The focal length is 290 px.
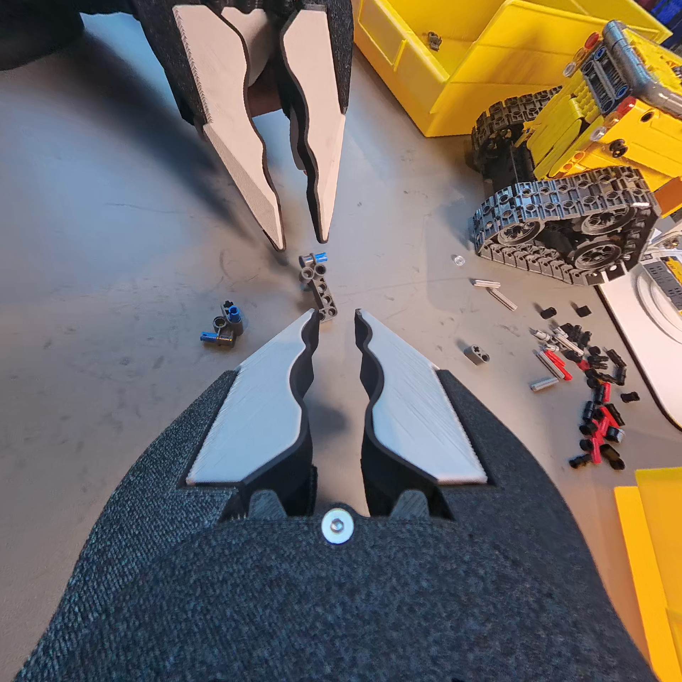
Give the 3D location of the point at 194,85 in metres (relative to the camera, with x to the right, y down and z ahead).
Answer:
(-0.064, -0.112, 0.125)

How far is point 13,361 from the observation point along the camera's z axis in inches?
5.04

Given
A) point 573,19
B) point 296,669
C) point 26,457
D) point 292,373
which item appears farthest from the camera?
point 573,19

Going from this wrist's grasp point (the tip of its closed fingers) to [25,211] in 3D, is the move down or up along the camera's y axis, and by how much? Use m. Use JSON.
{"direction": "up", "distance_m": 0.056}

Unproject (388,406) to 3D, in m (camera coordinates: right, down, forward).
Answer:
(0.013, 0.019, 0.081)

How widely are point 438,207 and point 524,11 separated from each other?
135 mm

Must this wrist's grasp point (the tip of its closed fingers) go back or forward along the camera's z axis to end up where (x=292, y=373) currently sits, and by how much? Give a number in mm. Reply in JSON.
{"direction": "back", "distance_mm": 59}

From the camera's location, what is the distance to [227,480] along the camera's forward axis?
0.063 metres

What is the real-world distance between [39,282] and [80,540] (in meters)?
0.122

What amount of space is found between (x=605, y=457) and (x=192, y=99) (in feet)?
1.031

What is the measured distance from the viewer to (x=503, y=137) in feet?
0.885

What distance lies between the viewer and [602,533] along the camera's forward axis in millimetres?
173

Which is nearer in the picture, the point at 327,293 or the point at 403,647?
the point at 403,647

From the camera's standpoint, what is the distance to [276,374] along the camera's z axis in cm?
9.3

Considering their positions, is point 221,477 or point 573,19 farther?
point 573,19

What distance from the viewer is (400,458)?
2.66 inches

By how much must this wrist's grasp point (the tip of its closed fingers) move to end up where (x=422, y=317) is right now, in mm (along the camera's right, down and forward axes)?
(57, -2, 48)

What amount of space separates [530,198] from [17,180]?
0.324m

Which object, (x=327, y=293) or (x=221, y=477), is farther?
(x=327, y=293)

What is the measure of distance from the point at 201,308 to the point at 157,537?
12.8 cm

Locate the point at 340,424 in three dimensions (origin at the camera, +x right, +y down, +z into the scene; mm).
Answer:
(0, 46, 156)

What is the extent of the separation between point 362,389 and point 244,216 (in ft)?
0.455

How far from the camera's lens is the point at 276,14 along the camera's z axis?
138mm

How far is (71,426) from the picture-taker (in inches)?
4.92

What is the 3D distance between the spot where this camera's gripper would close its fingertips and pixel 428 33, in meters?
0.448

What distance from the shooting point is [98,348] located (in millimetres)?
139

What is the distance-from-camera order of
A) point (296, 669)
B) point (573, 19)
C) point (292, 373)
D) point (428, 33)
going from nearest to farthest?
point (296, 669) < point (292, 373) < point (573, 19) < point (428, 33)
